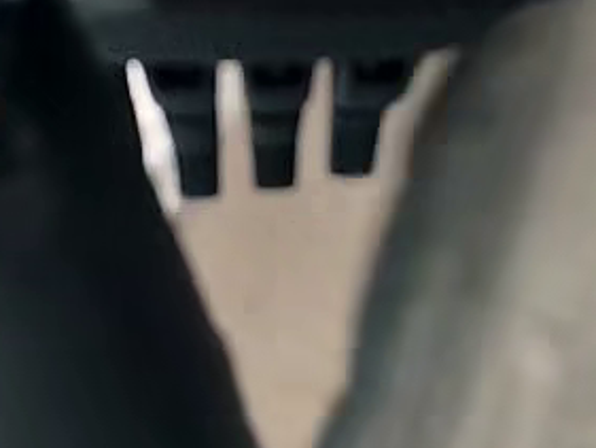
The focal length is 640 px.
- camera depth of point column 83, row 26: 0.07 meters
- sensor-to-point column 418, row 5 distance: 0.07 meters
- point column 26, row 253 camera depth: 0.08 meters
- camera range to point column 49, row 83: 0.07 meters
- point column 102, row 177 z-depth: 0.08 meters
- point column 270, row 164 camera range: 0.14 meters
- measured depth of point column 155, row 226: 0.09 meters
- point-to-point distance point column 418, row 5–point column 26, row 253: 0.06 meters
